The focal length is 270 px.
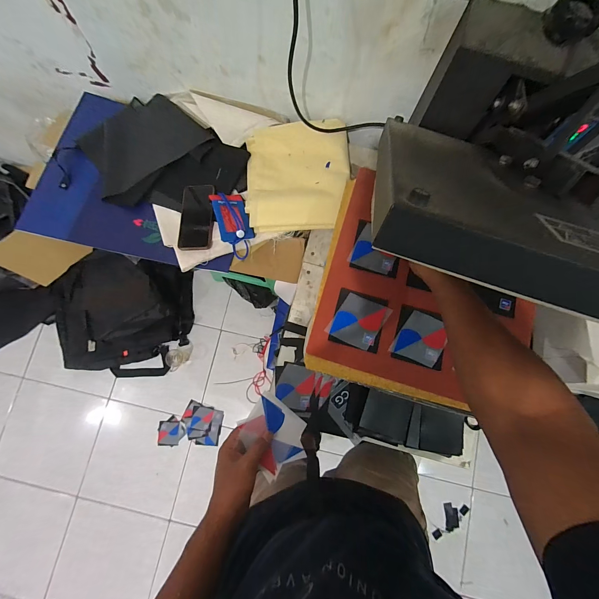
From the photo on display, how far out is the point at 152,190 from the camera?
686 millimetres

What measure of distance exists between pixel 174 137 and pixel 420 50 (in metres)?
0.602

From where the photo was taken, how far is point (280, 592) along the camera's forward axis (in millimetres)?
254

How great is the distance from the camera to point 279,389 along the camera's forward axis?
616 millimetres

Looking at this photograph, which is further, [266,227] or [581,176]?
[266,227]

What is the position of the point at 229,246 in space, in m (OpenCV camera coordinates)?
(-0.164, -0.125, 0.644)

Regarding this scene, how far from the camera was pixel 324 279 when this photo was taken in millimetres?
519

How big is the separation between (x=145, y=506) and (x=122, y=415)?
39.0cm

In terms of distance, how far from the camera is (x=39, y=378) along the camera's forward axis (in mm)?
1233

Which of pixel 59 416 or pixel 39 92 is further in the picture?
pixel 59 416

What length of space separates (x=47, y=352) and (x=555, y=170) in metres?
1.715

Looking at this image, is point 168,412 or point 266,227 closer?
point 266,227

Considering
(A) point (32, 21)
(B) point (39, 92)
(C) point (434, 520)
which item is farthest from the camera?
(C) point (434, 520)

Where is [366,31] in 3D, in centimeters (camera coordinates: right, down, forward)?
(11.9, -47.6, 48.6)

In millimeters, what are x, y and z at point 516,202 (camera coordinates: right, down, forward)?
(201, -90, 254)

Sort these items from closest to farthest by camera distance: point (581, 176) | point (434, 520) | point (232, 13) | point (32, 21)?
point (581, 176) → point (232, 13) → point (32, 21) → point (434, 520)

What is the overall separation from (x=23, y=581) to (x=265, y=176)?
5.812 ft

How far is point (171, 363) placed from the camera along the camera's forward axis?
46.93 inches

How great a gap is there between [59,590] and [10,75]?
1.812m

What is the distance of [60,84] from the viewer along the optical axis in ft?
2.530

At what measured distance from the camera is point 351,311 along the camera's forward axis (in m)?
0.499

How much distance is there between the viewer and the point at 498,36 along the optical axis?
394mm

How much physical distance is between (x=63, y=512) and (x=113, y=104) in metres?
1.563
